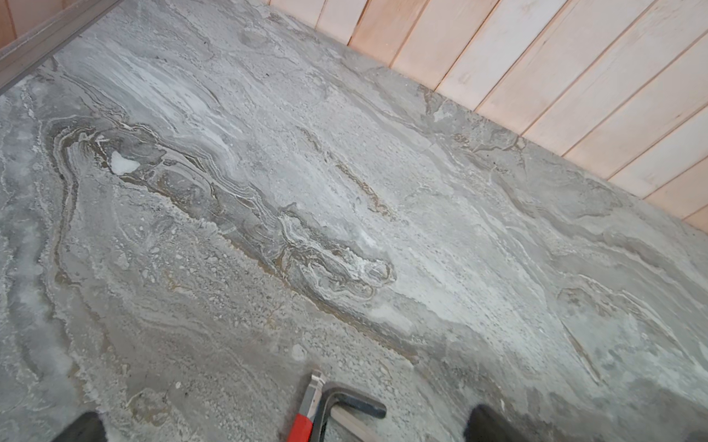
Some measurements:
depth reading for the spot at pixel (370, 188): 0.359 m
farther object (the spot at pixel (117, 246) | the spot at pixel (481, 371)): The spot at pixel (481, 371)
viewer distance to the spot at pixel (642, 10): 0.476 m
camera-to-spot at pixel (675, 60) distance: 0.509 m
3D distance between the spot at pixel (117, 246) and the spot at pixel (547, 361): 0.349 m
